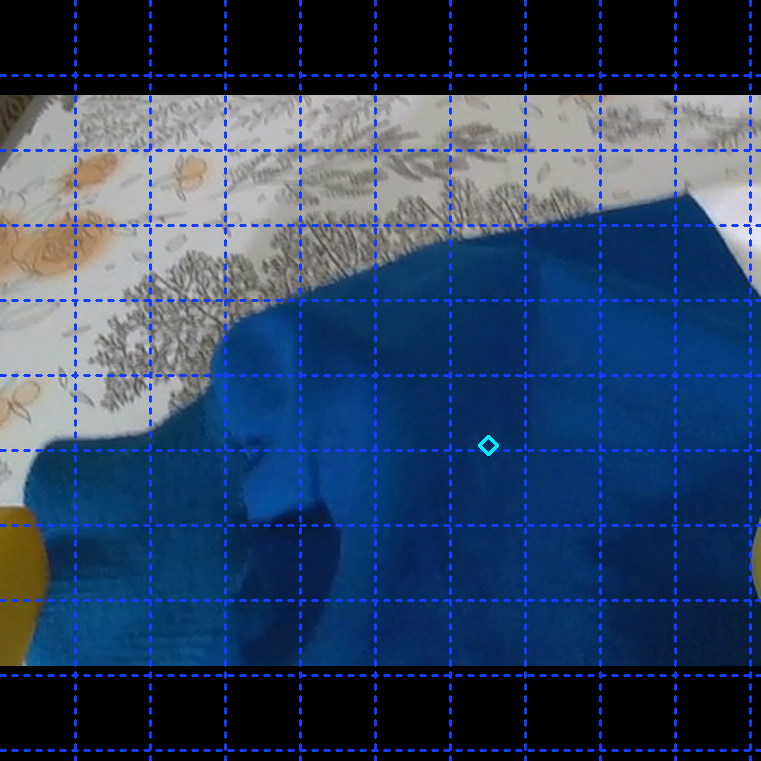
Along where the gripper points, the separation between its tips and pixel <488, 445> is 0.040 metres.
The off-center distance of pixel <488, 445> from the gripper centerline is 0.018 metres right.
